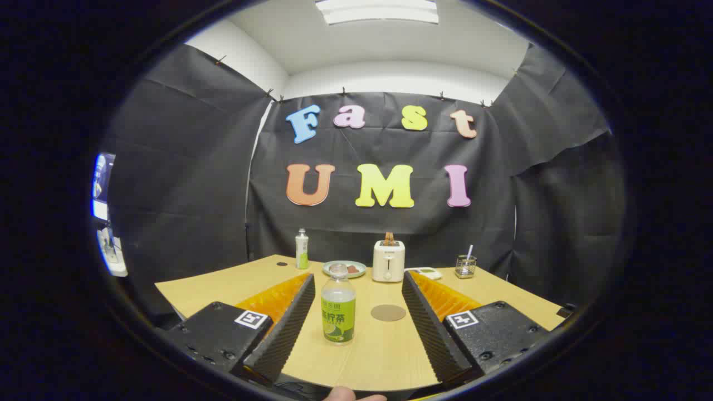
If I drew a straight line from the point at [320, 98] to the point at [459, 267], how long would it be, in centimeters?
Around 156.3cm.
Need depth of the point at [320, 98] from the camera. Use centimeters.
Around 114.8cm.
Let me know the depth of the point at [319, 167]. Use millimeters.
Around 1077mm.
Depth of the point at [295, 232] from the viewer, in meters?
Around 1.000m.
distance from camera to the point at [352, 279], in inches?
Around 26.0in.
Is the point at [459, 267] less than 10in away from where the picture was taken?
No.
